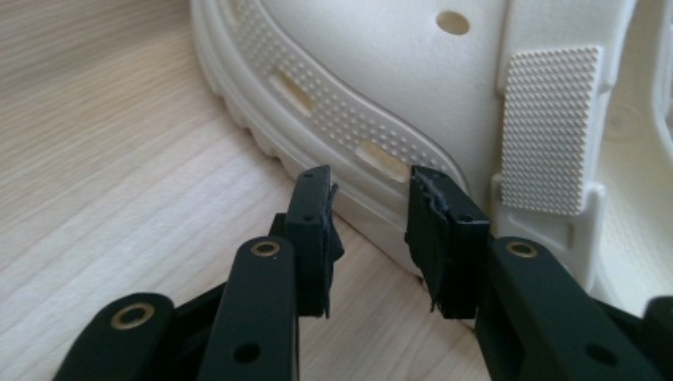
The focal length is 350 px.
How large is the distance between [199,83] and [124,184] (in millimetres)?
50

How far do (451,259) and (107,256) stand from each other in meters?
0.108

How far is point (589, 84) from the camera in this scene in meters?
0.069

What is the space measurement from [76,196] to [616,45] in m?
0.155

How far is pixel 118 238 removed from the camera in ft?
0.380

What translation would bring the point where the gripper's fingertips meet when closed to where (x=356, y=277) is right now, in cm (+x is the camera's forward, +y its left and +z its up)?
(2.3, 0.2, -2.7)

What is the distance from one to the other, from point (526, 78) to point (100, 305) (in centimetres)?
13.6

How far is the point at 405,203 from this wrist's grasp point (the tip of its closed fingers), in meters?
0.013

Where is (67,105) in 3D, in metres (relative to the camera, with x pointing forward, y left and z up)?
(0.124, 0.097, 0.031)

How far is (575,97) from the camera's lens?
7.1cm

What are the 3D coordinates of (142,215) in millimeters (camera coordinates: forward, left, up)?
(120, 68, -9)

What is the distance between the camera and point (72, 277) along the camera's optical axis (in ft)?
0.358

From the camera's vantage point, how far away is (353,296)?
0.438 ft

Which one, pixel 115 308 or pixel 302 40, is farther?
pixel 302 40

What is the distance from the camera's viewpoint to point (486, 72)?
8.4cm

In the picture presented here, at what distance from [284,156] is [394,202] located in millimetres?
41

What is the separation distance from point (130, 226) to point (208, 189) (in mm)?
28

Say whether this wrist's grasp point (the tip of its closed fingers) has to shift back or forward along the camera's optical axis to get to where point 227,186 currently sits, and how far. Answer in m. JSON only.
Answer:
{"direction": "forward", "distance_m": 0.018}

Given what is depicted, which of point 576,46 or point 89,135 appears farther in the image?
point 89,135

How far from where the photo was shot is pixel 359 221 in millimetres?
126

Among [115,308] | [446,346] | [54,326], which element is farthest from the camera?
[446,346]

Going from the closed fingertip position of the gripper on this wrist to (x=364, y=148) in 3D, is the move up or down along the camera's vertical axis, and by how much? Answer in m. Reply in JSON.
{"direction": "up", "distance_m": 0.020}

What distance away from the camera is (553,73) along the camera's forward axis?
0.239 ft

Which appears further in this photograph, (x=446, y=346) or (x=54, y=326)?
(x=446, y=346)

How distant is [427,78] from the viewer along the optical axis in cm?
9.0

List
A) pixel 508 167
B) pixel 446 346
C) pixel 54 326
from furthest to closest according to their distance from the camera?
1. pixel 446 346
2. pixel 54 326
3. pixel 508 167

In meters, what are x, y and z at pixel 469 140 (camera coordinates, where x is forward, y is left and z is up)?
(0.090, -0.034, 0.013)
